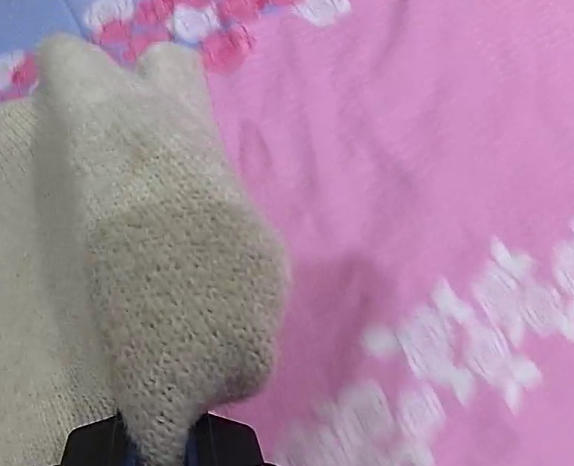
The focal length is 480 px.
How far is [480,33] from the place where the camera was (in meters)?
0.258

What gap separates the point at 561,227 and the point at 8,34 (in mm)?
404

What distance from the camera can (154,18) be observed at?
0.984 ft

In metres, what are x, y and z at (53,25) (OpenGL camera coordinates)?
(-0.168, 0.164, -0.316)

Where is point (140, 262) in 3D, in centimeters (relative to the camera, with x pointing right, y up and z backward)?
(-3.3, -0.7, -10.5)

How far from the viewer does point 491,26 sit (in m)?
0.260

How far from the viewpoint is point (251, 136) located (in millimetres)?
244

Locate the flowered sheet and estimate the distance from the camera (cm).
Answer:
(515, 145), 22.4 cm

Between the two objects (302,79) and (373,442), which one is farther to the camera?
(302,79)

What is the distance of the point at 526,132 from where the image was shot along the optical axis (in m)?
0.226

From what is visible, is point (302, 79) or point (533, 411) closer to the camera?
point (533, 411)

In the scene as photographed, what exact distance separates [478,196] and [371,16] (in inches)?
5.16

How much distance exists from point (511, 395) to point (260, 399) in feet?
0.342

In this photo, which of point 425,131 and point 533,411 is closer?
point 533,411

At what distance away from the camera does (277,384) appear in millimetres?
188

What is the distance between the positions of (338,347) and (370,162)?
0.291ft

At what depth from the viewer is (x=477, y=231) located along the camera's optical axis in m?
0.207

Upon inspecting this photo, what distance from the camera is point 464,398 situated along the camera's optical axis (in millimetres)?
177
